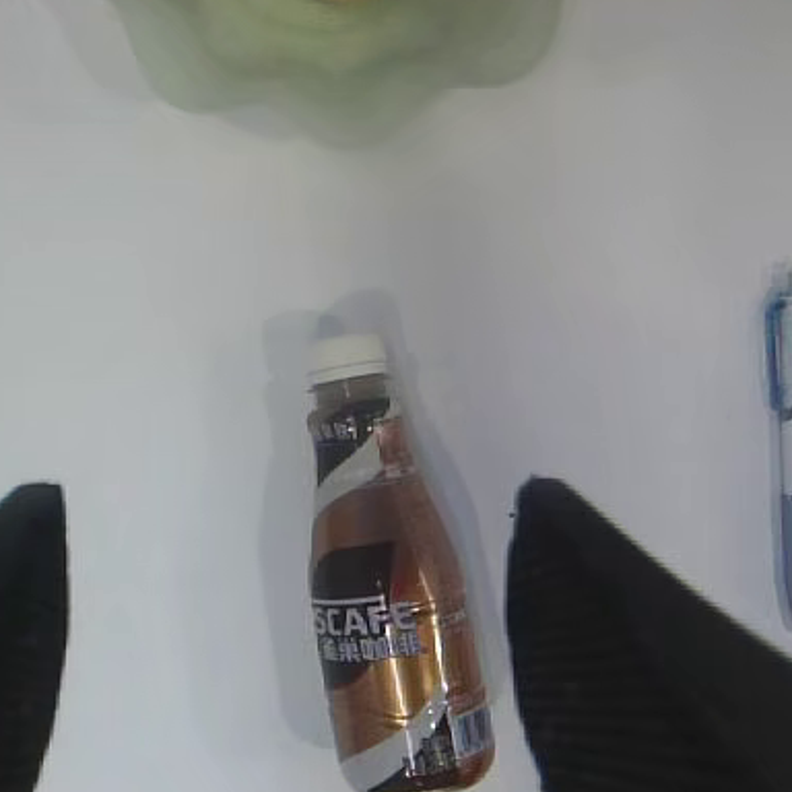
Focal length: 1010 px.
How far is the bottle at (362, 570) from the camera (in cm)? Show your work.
Physical span ~ 5.5 cm
Edge pixels: (309, 581), (455, 553)
Span in the image = sqrt((455 - 309)**2 + (581 - 553)**2) = 149 px
Distance from the camera = focal length * physical span / span in the image = 1010 * 5.5 / 149 = 37.3 cm
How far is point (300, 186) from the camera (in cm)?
43.8
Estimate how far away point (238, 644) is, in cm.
41.2
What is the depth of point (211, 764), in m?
0.406
